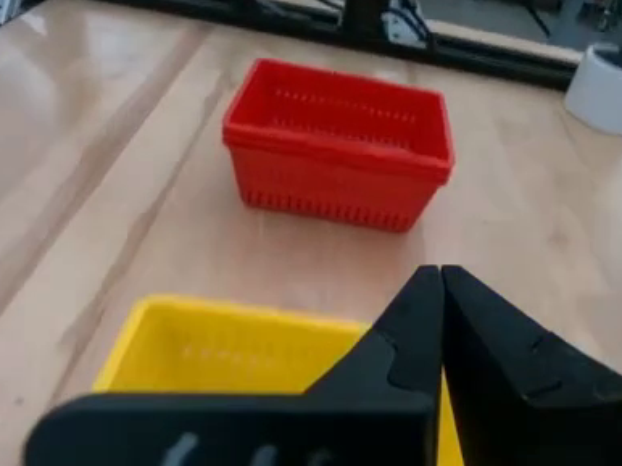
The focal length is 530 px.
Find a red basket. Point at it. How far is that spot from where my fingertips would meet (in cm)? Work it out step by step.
Where the fingertips would meet: at (437, 287), depth ≈ 10.9 cm
Red basket: at (308, 162), depth ≈ 34.0 cm
Ahead = object depth − fingertip depth = 34.0 − 10.9 = 23.1 cm
Right of the fingertips ≈ -6.1 cm
Down from the fingertips ≈ -4.2 cm
Total distance = √(ahead² + right² + down²) = √(23.1² + (-6.1)² + (-4.2)²) = 24.3 cm
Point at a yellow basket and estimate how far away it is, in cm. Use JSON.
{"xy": [197, 345], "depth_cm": 20.7}
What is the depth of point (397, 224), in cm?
37.6
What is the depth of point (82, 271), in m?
0.296
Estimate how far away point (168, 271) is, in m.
0.308
